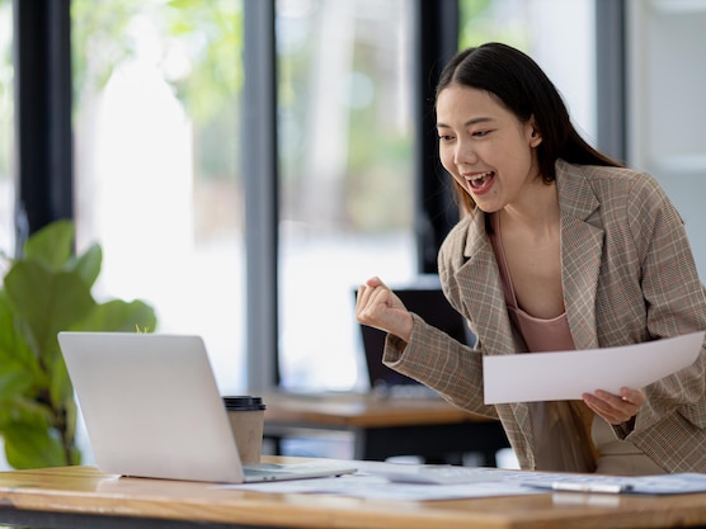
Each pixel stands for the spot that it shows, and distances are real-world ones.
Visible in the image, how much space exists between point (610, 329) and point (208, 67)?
14.8 feet

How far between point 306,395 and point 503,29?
7.58 ft

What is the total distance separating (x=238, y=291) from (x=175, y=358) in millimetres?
5170

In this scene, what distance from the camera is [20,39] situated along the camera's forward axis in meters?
7.23

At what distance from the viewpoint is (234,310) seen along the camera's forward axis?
816 centimetres

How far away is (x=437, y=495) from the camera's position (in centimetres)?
268

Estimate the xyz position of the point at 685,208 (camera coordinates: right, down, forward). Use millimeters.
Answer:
(1145, -193, 8002)

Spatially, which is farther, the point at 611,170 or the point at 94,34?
the point at 94,34

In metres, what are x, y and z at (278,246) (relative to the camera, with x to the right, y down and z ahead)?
(-0.26, -0.06, 8.26)

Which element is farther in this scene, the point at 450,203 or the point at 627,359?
the point at 450,203

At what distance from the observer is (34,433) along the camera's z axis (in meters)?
5.96

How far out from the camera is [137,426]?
3.15 metres

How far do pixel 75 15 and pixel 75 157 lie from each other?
46 centimetres

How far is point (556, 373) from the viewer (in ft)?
9.93

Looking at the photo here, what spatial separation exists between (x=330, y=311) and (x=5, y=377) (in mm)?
2826

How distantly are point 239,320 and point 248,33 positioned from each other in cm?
101

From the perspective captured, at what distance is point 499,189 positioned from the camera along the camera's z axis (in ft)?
12.1

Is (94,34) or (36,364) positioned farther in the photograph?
(94,34)

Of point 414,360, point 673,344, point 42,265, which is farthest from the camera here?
point 42,265

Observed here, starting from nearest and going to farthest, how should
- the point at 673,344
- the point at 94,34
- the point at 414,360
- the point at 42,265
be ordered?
the point at 673,344 → the point at 414,360 → the point at 42,265 → the point at 94,34

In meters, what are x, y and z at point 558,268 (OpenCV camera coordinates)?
(0.33, 0.01, 3.77)

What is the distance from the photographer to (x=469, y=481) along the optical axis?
2.95 m

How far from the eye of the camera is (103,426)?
3235 millimetres
